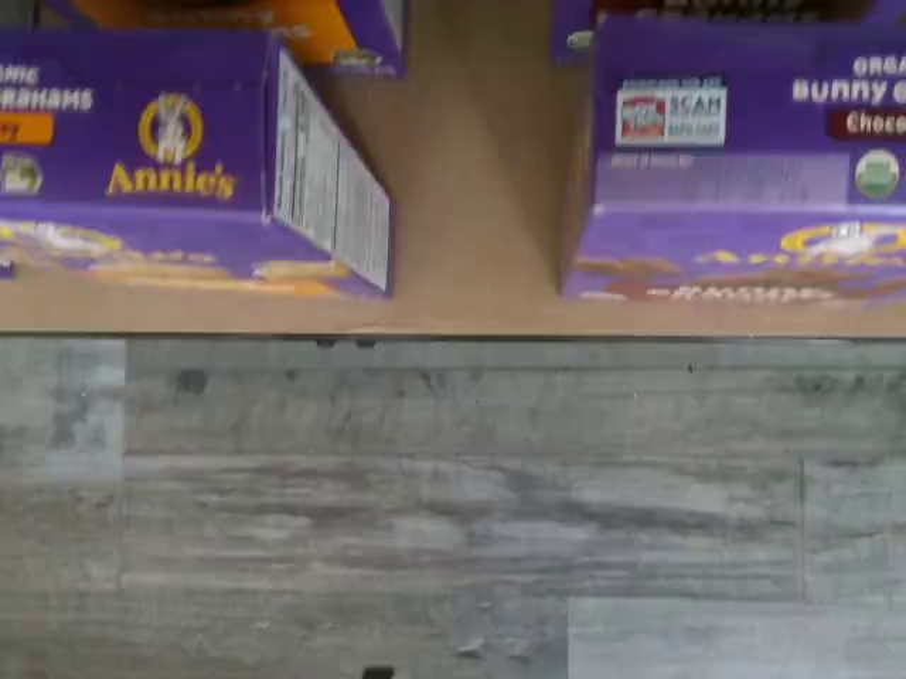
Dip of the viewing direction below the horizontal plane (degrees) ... 85
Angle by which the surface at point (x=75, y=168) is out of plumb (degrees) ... 86
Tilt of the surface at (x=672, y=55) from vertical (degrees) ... 83
